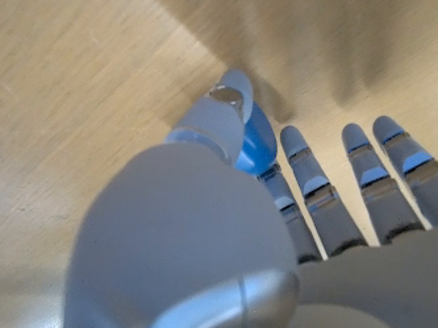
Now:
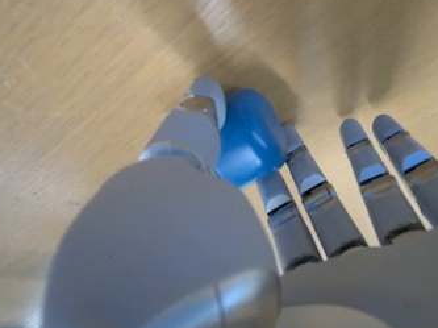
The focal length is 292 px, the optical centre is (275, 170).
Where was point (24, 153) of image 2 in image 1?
[10, 171]
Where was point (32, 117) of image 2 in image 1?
[16, 137]
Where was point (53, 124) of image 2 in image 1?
[38, 142]
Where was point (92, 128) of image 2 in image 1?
[77, 143]
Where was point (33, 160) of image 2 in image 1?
[20, 177]
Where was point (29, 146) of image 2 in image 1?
[15, 164]
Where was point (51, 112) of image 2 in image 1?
[36, 131]
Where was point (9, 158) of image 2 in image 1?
out of view
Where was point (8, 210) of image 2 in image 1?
out of view
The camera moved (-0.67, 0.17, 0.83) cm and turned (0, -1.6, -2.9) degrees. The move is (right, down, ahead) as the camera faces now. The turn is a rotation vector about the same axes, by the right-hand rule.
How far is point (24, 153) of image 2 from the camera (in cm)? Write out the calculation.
Match in image 1: (10, 171)
Lens distortion: small
Corrected for the turn = (10, 171) rotated by (0, 1.6, 2.9) degrees = (25, 158)
Disparity in y = 158 - 153 = 5 px, too small to triangulate
Estimated depth ~ 16.1 cm
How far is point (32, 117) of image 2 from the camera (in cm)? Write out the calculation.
Match in image 1: (16, 137)
Lens distortion: small, but non-square pixels can throw off triangulation
Estimated depth ~ 14.3 cm
